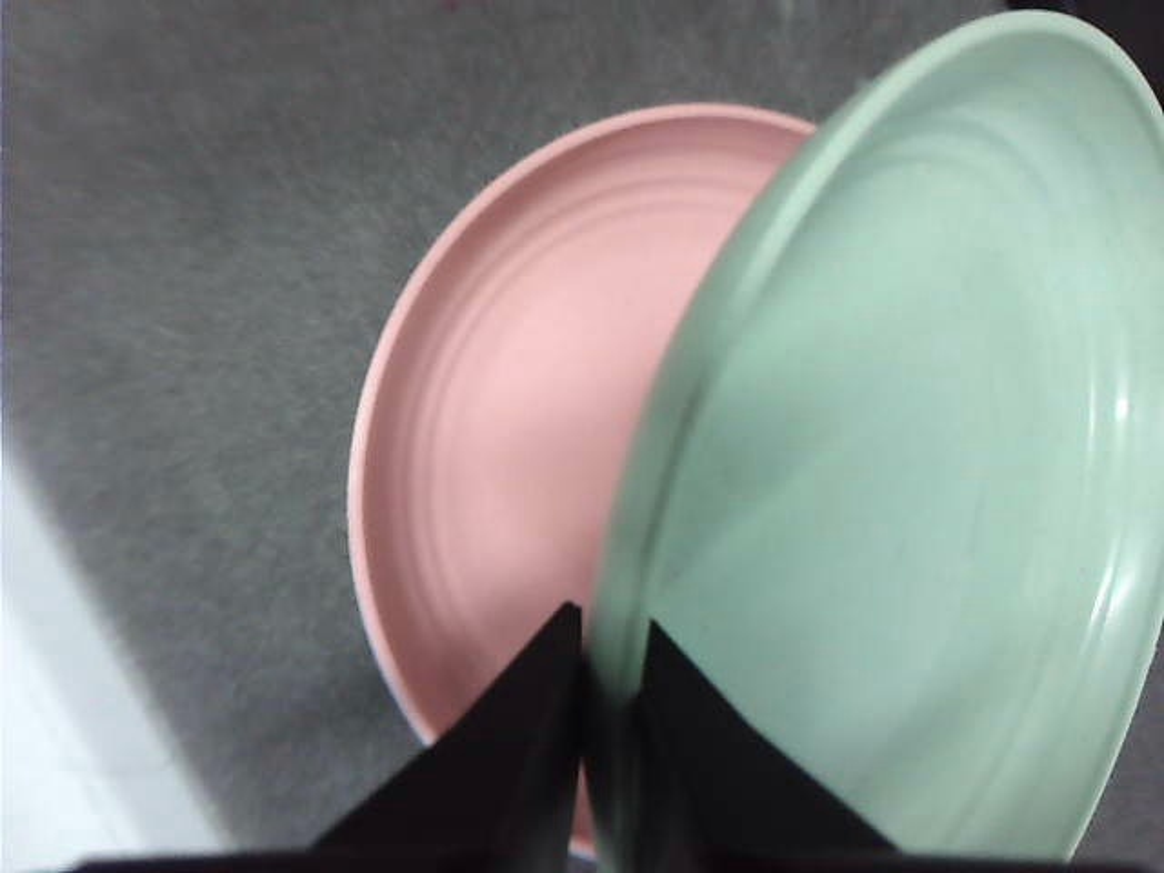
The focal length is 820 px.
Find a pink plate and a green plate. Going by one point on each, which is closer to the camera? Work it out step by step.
Pink plate: at (528, 331), depth: about 21.6 cm
Green plate: at (892, 510), depth: about 14.2 cm
Comparison: 14.2 < 21.6
Closer to the camera: green plate
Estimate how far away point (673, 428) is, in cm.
8.7
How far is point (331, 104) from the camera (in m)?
0.218
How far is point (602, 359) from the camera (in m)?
0.226
